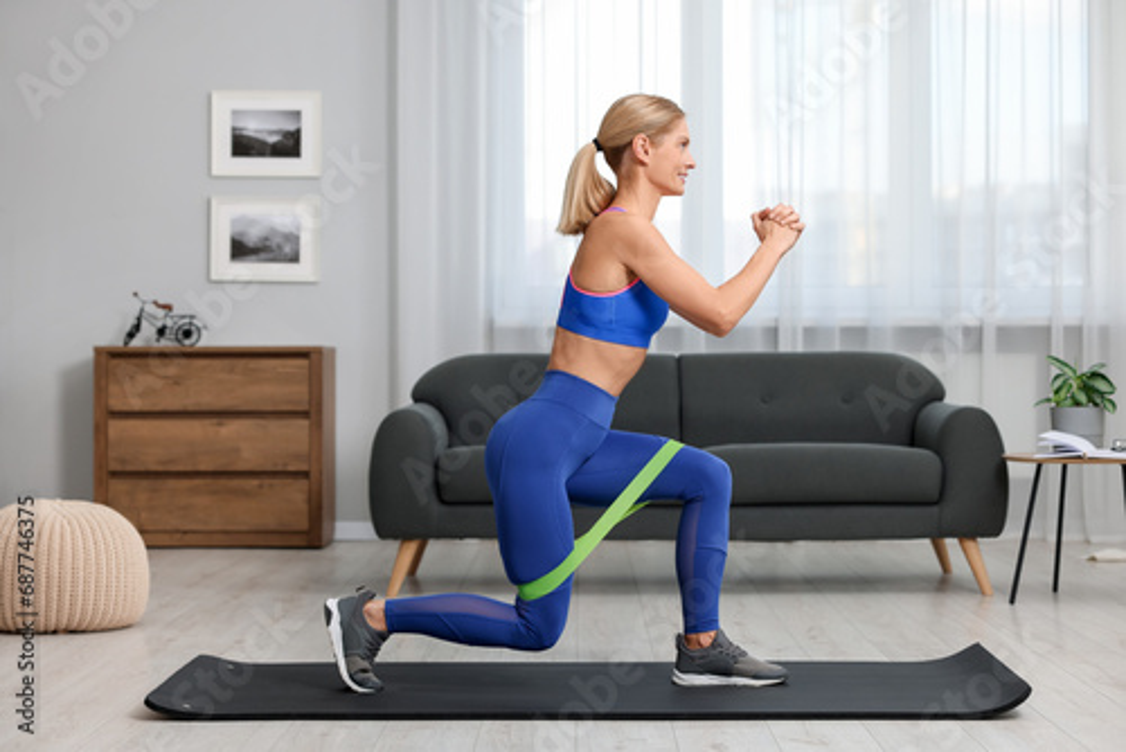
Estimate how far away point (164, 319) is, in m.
6.33
